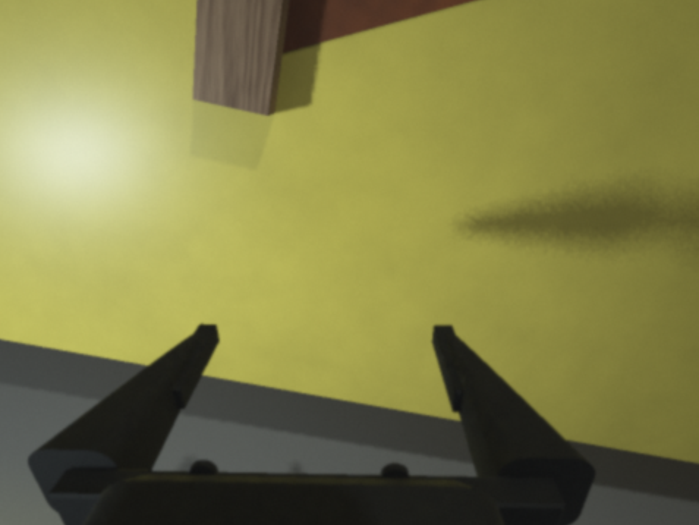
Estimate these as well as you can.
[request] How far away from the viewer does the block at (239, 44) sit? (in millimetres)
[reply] 164 mm
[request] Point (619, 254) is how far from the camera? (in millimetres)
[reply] 222 mm
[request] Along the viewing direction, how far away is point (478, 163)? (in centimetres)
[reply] 20 cm
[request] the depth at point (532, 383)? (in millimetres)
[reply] 260 mm
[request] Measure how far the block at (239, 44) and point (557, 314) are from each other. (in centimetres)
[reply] 22 cm
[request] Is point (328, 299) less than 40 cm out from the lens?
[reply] Yes
